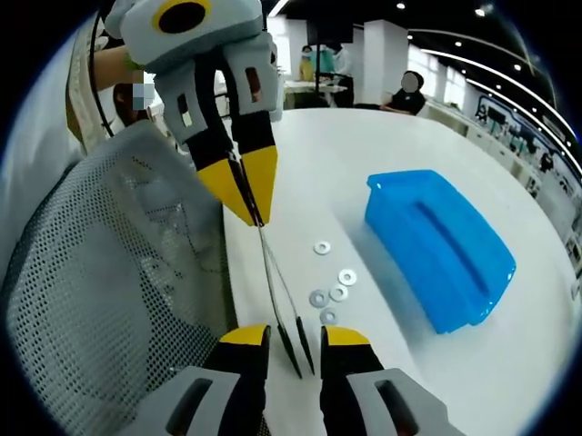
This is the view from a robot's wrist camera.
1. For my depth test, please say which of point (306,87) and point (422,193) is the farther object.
point (306,87)
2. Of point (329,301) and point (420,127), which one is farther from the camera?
point (420,127)
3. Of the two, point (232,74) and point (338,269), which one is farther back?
point (338,269)
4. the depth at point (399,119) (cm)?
60.7
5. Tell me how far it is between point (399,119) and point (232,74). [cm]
81.0
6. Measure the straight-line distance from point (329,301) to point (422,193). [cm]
19.1
